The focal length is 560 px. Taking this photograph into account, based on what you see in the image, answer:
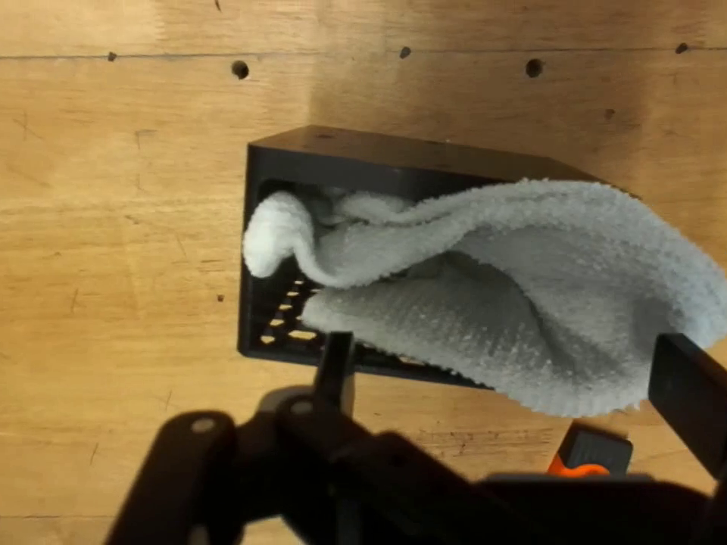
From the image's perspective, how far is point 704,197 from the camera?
0.308 metres

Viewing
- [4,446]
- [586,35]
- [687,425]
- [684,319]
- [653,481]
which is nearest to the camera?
[653,481]

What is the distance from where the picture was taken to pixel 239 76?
0.313 metres

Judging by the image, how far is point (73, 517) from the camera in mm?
412

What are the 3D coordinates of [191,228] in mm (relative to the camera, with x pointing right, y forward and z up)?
(-102, 339, 26)

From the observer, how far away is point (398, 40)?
0.975 ft

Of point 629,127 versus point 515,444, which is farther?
point 515,444

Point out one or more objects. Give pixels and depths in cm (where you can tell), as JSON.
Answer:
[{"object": "box", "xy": [397, 156]}, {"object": "cloth", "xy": [556, 295], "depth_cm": 18.9}]

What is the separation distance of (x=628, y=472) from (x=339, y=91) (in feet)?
1.013

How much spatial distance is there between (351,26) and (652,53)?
0.161 metres

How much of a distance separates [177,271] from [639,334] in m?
0.268

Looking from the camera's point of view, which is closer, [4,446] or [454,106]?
[454,106]

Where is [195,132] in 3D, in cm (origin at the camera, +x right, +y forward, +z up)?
(-9.4, 32.2, 7.9)

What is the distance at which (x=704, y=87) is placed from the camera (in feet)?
0.952

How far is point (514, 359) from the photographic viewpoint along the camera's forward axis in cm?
18.6

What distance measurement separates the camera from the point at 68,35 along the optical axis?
0.312m

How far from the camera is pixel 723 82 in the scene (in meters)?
0.288

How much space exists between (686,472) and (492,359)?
0.268 meters
